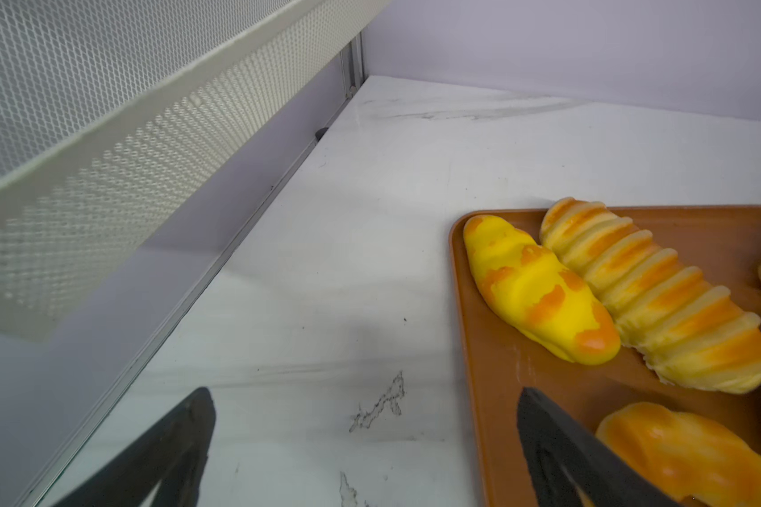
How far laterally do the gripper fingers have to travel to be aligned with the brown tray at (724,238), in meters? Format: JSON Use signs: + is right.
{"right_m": 0.295}
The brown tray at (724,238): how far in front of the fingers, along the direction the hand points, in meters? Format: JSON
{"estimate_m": 0.156}
